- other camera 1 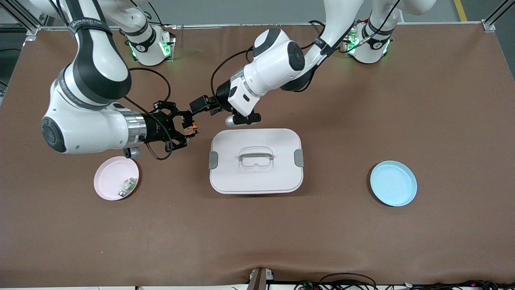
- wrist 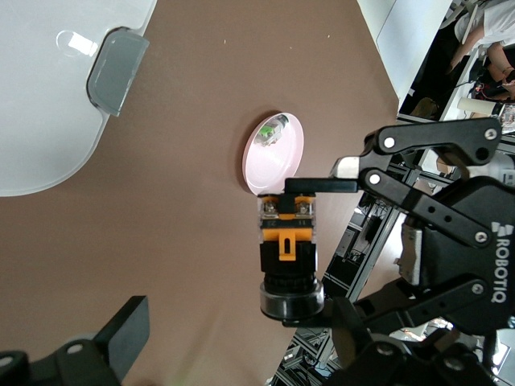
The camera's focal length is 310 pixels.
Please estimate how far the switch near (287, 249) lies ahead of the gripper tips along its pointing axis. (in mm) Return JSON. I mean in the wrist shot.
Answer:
{"estimate_mm": 23}
